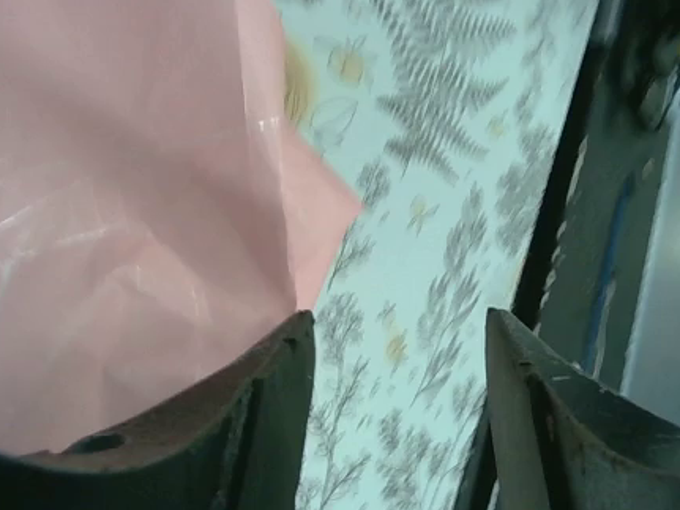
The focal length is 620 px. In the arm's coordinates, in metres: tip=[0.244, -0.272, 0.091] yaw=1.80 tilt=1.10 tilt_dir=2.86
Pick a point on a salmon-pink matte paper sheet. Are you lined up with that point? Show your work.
Salmon-pink matte paper sheet: pixel (114, 213)
Where the gripper would land if lowered straight down: (224, 310)
Error right in the picture ≈ -0.037 m
Error up in the picture ≈ 0.030 m
Picture right, in the arm's axes = (cos(yaw), sin(yaw)) = (cos(1.80), sin(1.80)) = (-0.227, 0.974)
Picture up, in the arm's axes = (-sin(yaw), cos(yaw)) = (-0.974, -0.227)
Move = error right * picture right + error up * picture up = -0.037 * (-0.227, 0.974) + 0.030 * (-0.974, -0.227) = (-0.021, -0.043) m
Goal = tip + move = (0.244, -0.272) + (-0.021, -0.043) = (0.223, -0.315) m
Length of the move = sqrt((-0.021)^2 + (-0.043)^2) = 0.048 m
Lined up (within 0.02 m)? 0.048 >= 0.02, so no
